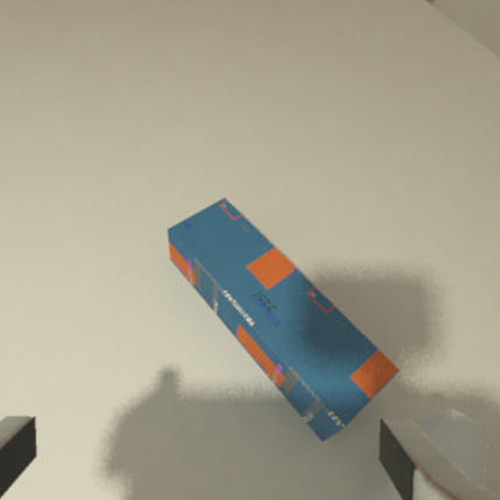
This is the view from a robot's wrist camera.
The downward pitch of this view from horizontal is 55 deg.
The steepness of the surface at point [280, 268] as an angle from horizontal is 0 deg.
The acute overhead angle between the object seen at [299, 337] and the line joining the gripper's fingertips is 50 deg.
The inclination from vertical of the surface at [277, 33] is 90 deg.
